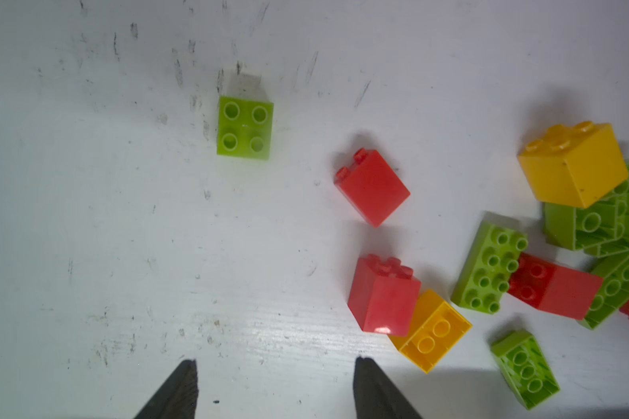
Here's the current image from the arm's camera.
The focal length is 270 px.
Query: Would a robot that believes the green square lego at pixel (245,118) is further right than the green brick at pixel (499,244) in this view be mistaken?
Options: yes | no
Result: yes
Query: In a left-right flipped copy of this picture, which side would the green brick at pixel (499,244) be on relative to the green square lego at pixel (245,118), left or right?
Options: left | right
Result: left
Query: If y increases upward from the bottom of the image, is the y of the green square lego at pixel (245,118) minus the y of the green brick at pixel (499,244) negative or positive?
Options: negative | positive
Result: positive
